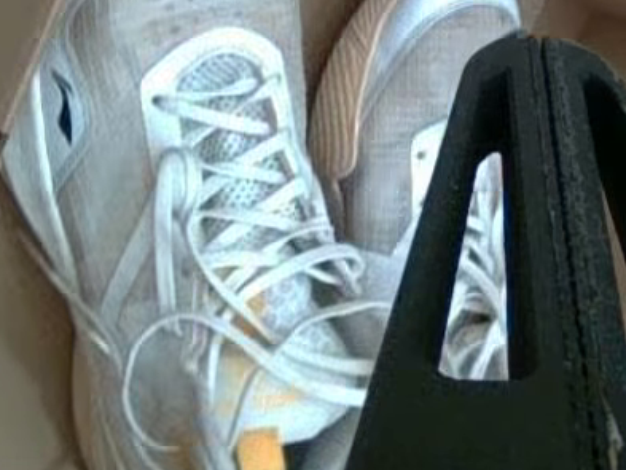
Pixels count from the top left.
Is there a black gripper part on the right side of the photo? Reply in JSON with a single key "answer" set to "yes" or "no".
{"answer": "yes"}
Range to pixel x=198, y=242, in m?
0.355 meters
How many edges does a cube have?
A cube has 12 edges.
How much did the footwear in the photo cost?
I can't tell the price from the photo.
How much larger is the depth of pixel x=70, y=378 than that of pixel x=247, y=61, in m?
0.071 meters
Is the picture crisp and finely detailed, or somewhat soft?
The picture is somewhat soft, with fine details smeared.
